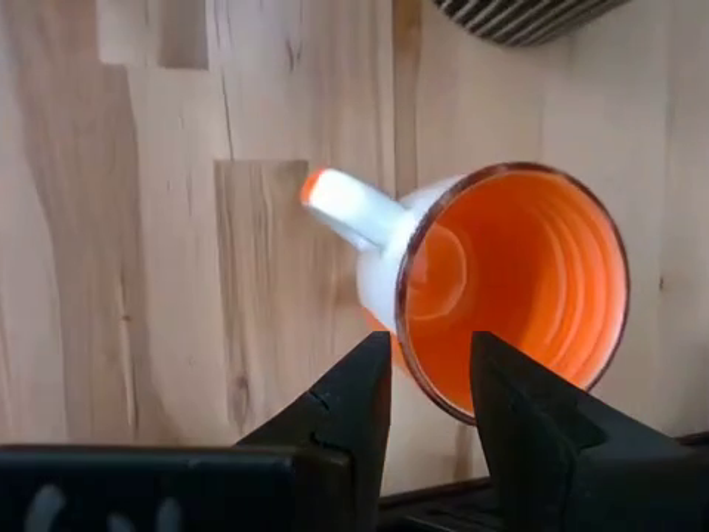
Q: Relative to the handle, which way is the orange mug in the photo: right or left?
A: Right.
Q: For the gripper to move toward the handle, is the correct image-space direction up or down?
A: Up.
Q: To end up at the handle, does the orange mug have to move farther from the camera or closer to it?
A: Closer.
